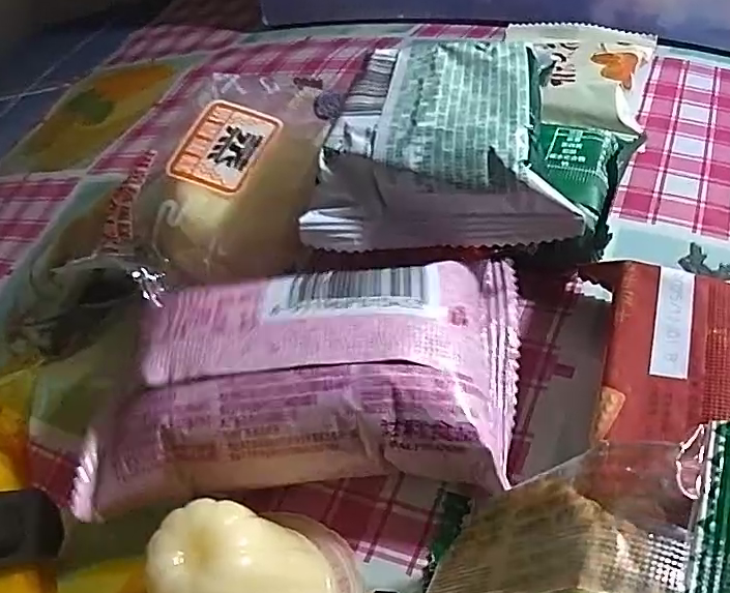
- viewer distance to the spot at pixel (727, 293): 132 millimeters
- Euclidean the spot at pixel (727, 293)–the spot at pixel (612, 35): 164 millimeters
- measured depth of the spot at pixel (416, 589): 130 millimeters
